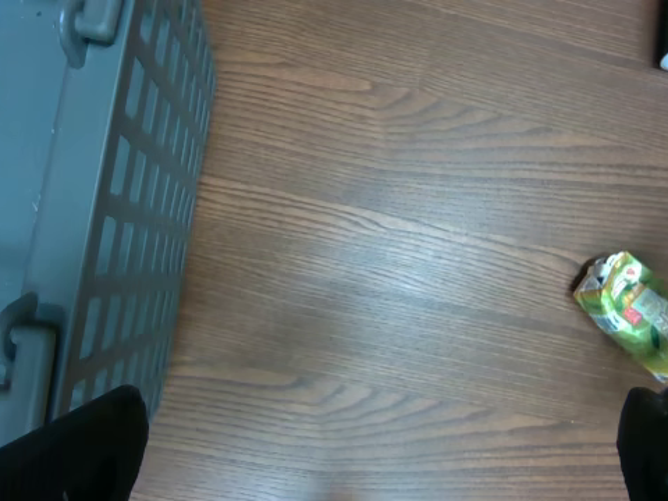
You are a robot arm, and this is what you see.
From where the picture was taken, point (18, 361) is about 16.0 centimetres away.
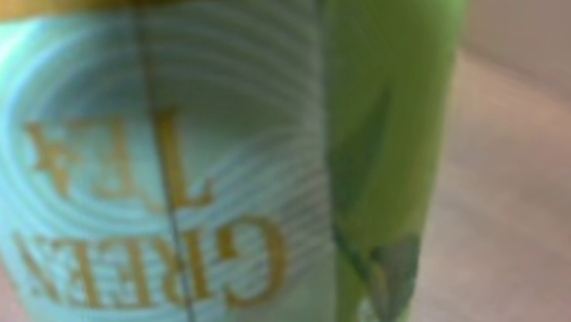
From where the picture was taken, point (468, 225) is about 44.7 centimetres away.
